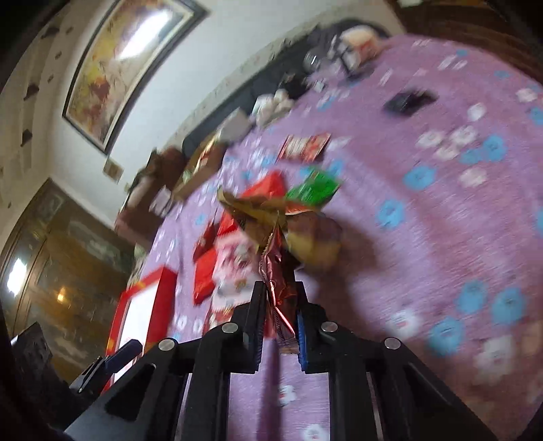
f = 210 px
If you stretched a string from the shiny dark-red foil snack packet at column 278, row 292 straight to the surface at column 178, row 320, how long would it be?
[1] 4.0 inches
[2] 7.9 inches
[2] 7.9 inches
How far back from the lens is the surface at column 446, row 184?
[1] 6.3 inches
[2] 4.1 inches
[2] 4.1 inches
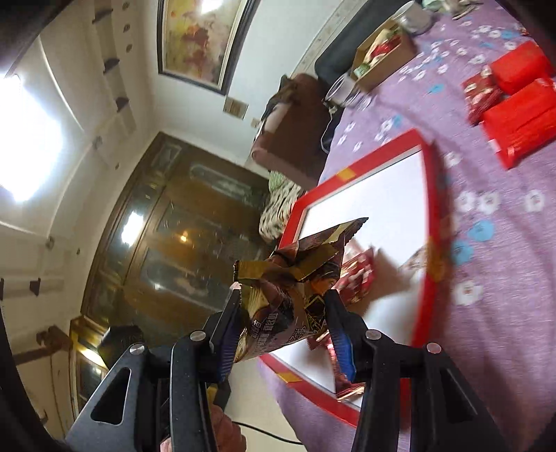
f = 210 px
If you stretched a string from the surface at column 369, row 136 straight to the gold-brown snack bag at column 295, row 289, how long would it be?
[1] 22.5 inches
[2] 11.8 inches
[2] 11.8 inches
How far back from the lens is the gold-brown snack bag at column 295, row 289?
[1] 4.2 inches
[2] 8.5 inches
[1] 4.2 inches
